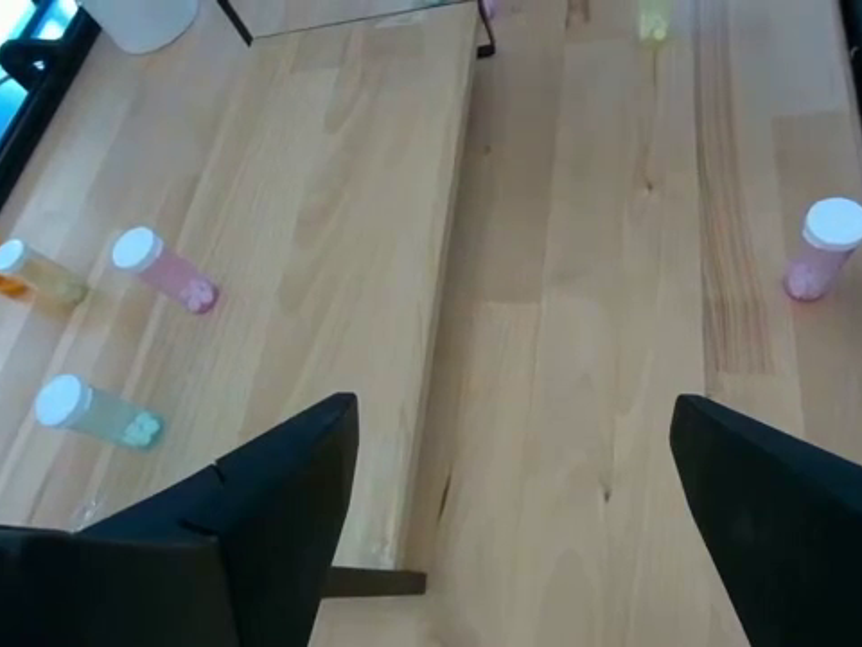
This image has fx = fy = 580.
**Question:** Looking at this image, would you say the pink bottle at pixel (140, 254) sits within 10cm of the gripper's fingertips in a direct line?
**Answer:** no

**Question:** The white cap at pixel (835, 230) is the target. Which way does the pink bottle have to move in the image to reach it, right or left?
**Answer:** right

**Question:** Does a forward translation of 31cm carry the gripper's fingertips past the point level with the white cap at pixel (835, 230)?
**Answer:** yes

